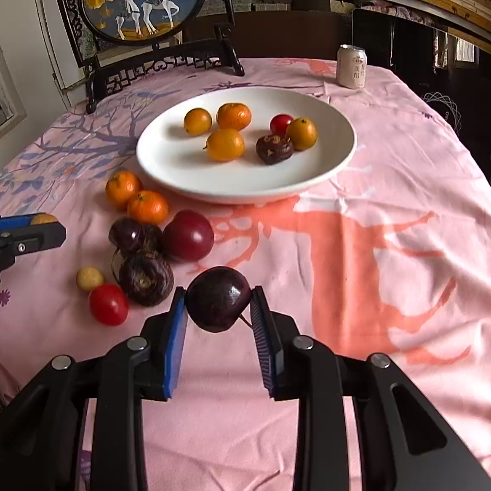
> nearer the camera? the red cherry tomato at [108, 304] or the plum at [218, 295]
The plum is closer.
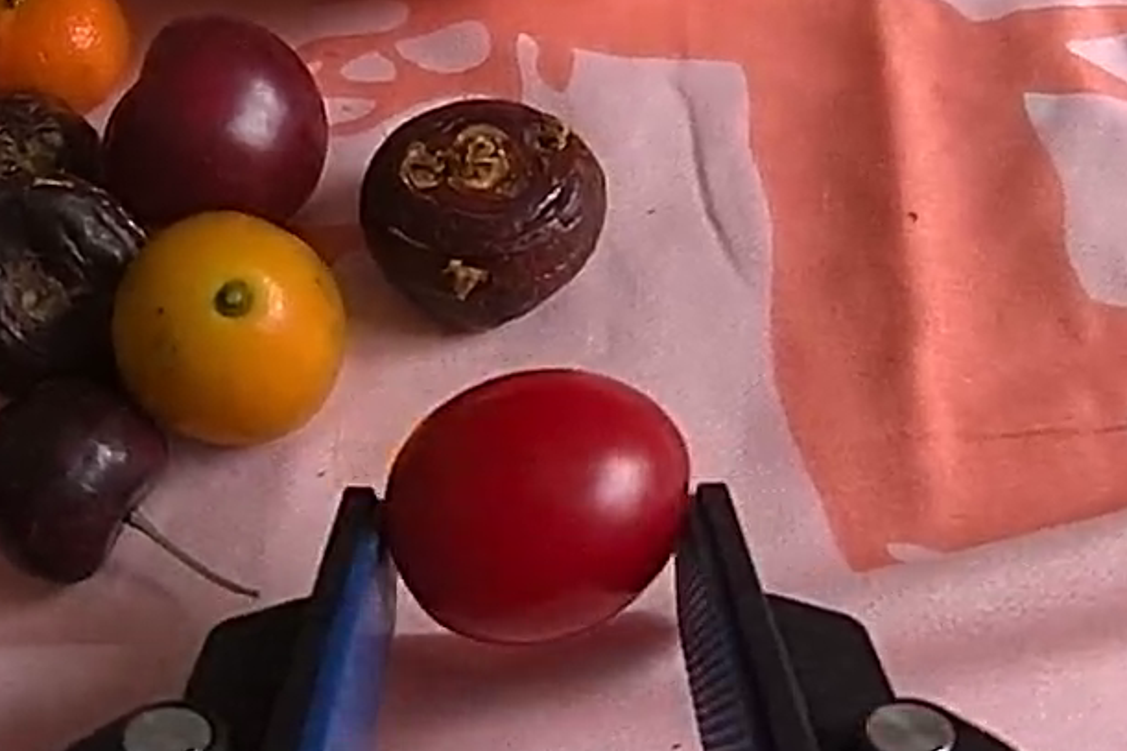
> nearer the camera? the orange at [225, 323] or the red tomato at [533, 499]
The red tomato is closer.
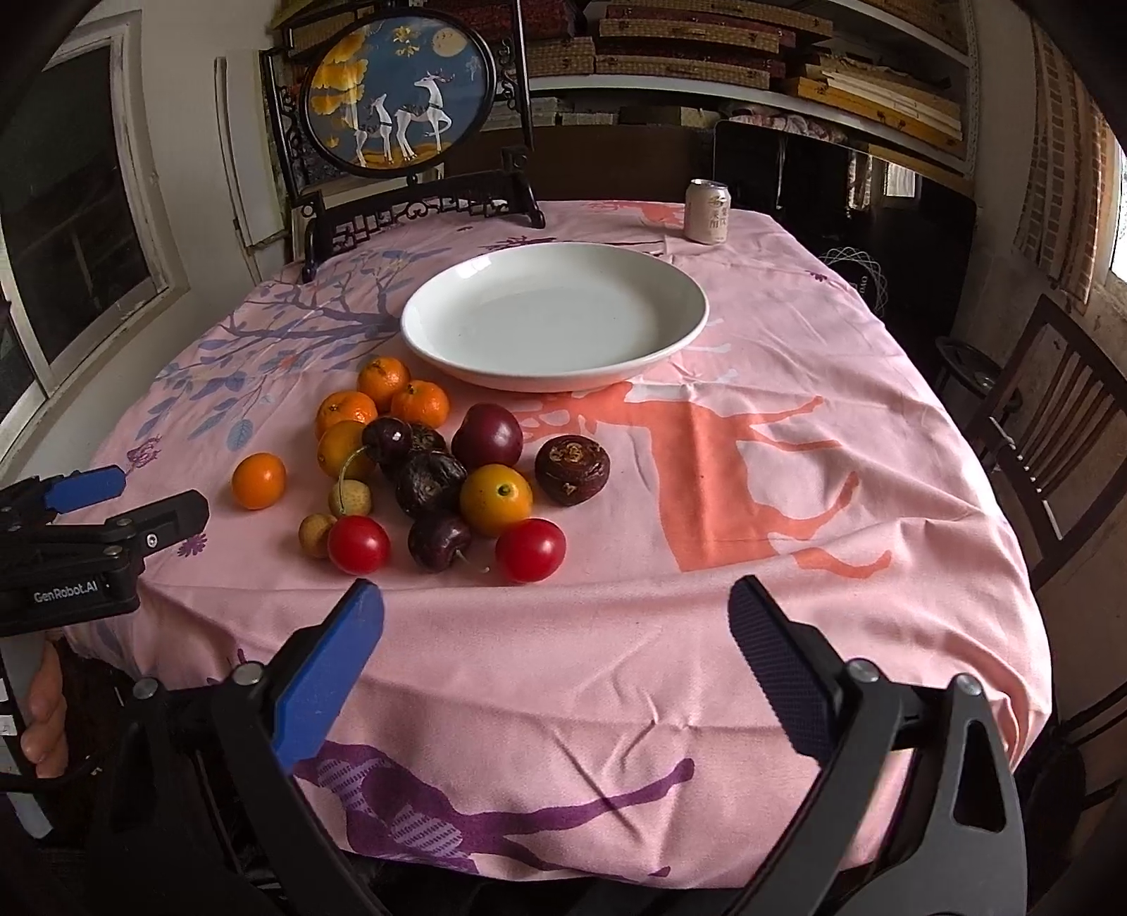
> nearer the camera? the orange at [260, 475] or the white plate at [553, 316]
The orange is closer.
